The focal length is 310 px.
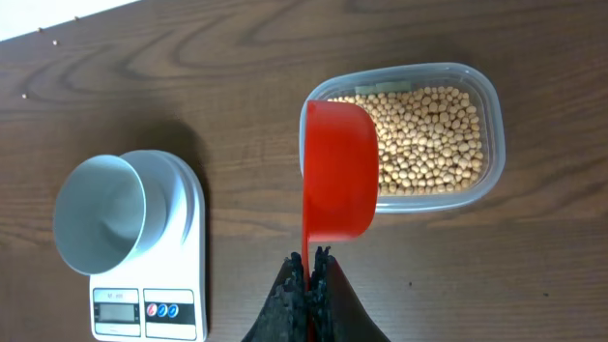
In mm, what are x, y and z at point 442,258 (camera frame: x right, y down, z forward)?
(131, 83, 297)

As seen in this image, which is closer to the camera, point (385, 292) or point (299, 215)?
point (385, 292)

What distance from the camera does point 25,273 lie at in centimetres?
43.4

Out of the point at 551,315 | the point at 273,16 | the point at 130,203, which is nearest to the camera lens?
the point at 551,315

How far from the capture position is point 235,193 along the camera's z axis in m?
0.366

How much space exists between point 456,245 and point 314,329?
275 mm

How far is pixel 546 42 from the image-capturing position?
0.303 metres

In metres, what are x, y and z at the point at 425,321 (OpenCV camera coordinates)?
(0.114, 0.140, 0.293)

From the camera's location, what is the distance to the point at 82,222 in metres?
0.346

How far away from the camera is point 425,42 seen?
0.334 m

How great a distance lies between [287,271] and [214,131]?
1.069 ft

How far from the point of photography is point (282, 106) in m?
0.367

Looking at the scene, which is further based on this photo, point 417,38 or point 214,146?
point 214,146

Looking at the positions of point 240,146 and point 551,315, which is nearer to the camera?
point 551,315

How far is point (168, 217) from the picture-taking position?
340mm

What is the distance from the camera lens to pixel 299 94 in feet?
1.195

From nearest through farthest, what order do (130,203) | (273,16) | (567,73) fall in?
(567,73) < (130,203) < (273,16)

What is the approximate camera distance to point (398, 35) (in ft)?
1.127

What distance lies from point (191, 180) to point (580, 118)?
39.2 cm

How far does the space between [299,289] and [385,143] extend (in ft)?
0.735

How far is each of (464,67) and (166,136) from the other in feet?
1.134

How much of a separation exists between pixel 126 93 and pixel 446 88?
410 millimetres

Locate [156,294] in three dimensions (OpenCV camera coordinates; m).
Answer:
(-0.167, 0.139, 0.350)
